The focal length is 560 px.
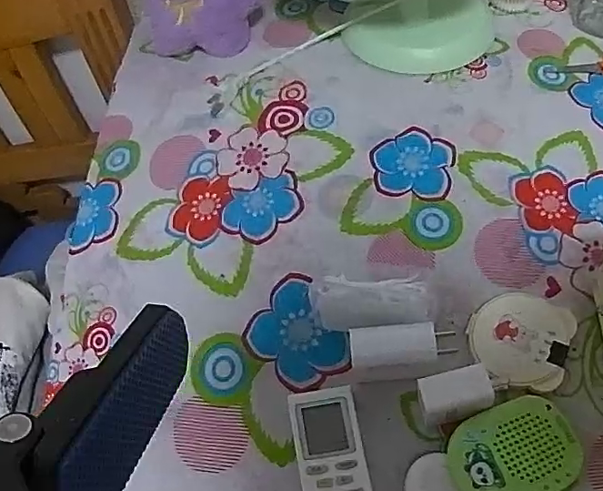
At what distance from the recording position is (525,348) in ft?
1.234

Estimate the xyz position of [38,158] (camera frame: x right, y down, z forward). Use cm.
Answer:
(-44.4, -12.6, 85.4)

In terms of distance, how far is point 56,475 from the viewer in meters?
0.076

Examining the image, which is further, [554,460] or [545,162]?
[545,162]

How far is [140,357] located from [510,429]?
0.304 meters

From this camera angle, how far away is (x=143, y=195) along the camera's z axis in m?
0.520

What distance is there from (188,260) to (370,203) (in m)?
0.164

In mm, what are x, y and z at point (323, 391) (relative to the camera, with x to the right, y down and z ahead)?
(12, 101, 379)

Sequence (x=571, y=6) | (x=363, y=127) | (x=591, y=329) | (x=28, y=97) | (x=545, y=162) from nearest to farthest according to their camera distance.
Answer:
(x=591, y=329), (x=545, y=162), (x=363, y=127), (x=571, y=6), (x=28, y=97)

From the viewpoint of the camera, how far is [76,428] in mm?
85

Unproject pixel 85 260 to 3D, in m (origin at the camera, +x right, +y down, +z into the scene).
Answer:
(-0.200, 0.019, 0.489)

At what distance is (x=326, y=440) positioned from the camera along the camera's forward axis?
0.360 meters

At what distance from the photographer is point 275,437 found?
0.384 meters

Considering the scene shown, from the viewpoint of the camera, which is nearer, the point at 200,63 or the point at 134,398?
the point at 134,398

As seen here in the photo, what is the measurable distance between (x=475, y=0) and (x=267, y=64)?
251 mm

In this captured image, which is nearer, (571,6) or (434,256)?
(434,256)

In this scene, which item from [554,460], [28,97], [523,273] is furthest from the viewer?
[28,97]

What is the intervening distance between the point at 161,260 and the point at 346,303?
0.179 metres

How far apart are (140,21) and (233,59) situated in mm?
175

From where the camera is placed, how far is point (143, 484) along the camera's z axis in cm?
37.7

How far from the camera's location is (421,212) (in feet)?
1.517

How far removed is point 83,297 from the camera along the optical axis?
46.8cm
